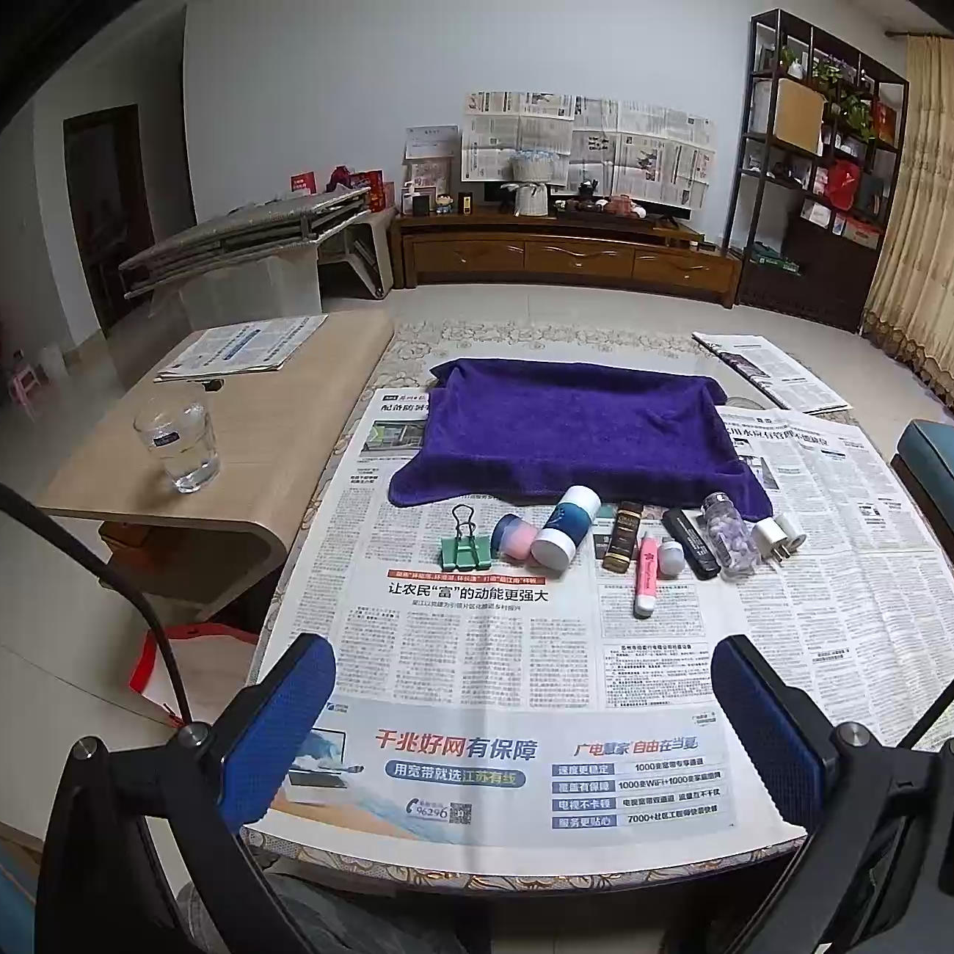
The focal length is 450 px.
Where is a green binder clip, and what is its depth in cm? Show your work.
Location: (466, 551)
Opposite edges: (442, 537), (489, 536)
Span in the image = √((489 - 442)² + (537 - 536)²) = 47 px
Actual span ≈ 4.0 cm
Depth = focal length × actual span / span in the image = 450 × 4.0 / 47 = 38.3 cm
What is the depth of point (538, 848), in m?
0.227
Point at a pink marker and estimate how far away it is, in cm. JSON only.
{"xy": [646, 561], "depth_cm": 37.8}
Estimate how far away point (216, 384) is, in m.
0.505
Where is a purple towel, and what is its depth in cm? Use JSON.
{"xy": [511, 428], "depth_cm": 51.6}
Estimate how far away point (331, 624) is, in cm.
33.5
